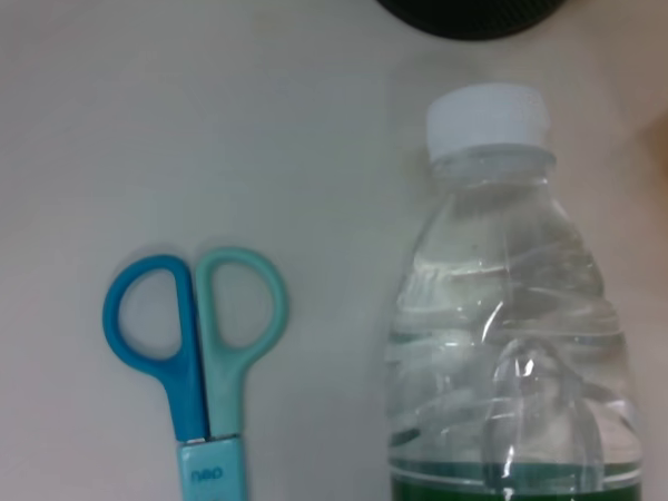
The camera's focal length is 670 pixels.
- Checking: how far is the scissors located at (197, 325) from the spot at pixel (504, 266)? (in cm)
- 8.8 cm
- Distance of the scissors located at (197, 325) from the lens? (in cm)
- 19.5 cm
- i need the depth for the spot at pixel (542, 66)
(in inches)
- 8.4 in
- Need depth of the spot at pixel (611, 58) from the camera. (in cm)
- 21.3 cm
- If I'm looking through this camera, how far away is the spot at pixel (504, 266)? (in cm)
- 18.1 cm
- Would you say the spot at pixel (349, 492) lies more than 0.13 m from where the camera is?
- yes
